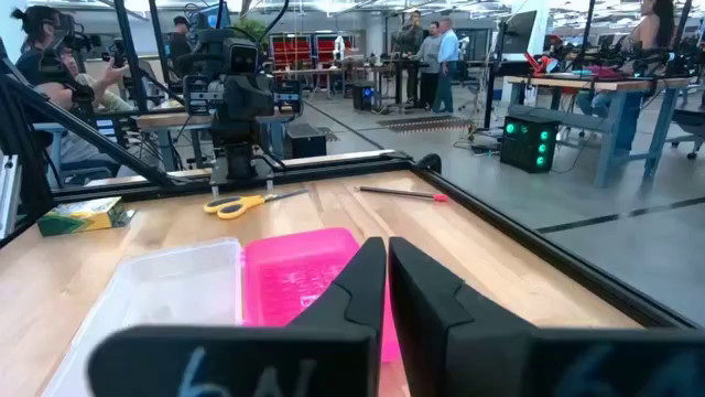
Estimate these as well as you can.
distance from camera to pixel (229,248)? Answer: I'd estimate 441 mm.
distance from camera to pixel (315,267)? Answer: I'd estimate 439 mm.
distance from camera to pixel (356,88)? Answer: I'd estimate 4836 mm.
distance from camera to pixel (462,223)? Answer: I'd estimate 552 mm.
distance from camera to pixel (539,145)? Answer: I'd estimate 3033 mm.
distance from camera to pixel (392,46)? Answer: I'd estimate 4798 mm.
